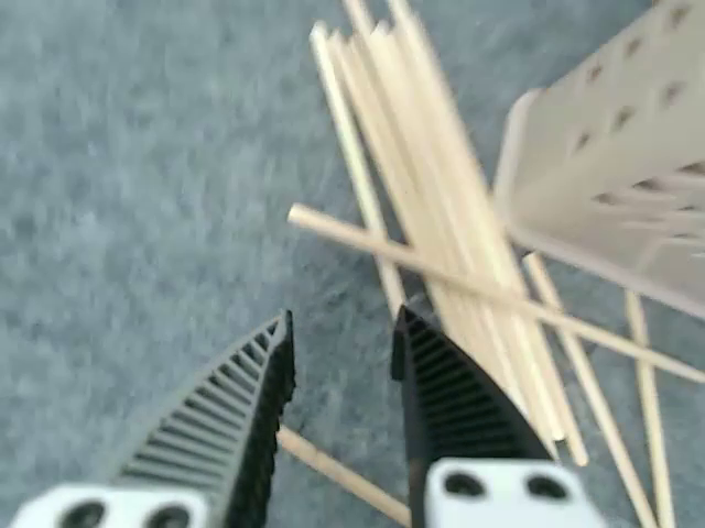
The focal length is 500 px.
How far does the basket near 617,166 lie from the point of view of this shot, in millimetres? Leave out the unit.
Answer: 148
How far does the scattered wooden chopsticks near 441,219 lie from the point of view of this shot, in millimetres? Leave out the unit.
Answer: 194
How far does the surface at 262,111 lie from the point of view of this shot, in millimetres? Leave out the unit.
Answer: 185
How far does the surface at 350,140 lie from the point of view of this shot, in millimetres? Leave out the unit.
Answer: 192
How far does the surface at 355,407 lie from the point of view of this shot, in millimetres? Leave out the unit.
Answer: 173
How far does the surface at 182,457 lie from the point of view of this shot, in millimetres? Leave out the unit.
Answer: 84
